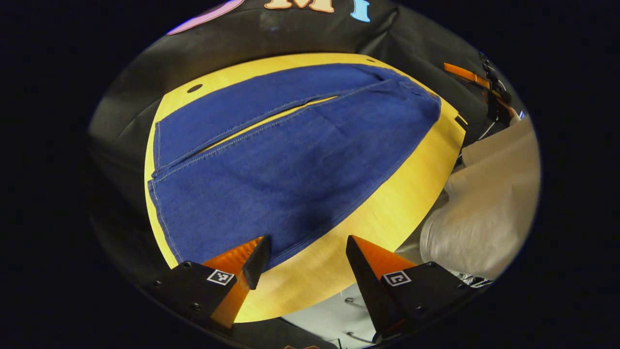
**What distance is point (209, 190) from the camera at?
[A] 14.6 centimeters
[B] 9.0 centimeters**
A

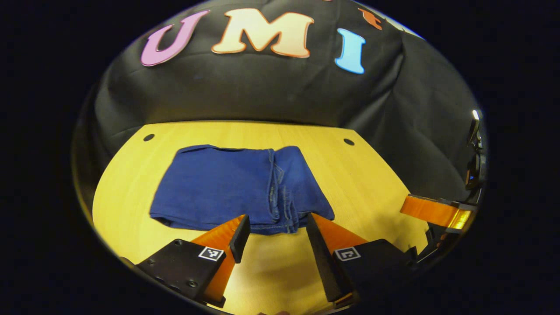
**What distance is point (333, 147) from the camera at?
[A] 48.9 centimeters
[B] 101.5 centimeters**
A

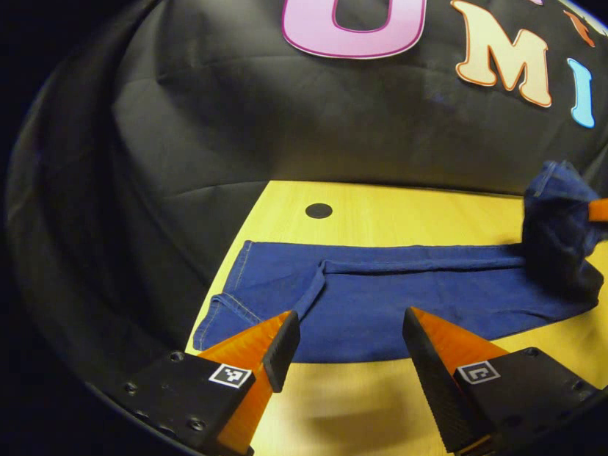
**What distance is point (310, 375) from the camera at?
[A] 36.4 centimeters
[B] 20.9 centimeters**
B

